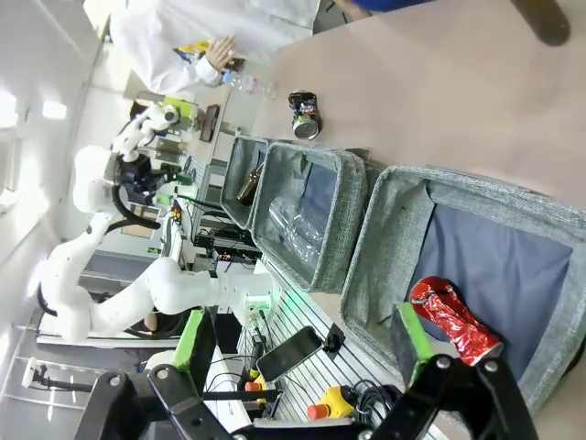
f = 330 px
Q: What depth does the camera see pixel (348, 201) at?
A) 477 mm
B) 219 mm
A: A
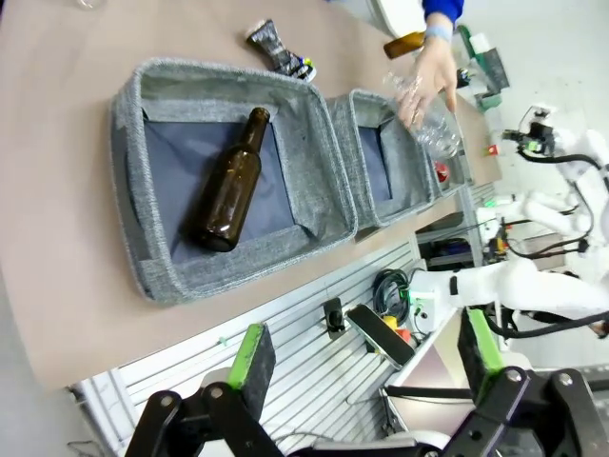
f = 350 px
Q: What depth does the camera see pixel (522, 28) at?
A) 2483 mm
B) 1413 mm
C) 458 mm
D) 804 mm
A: A
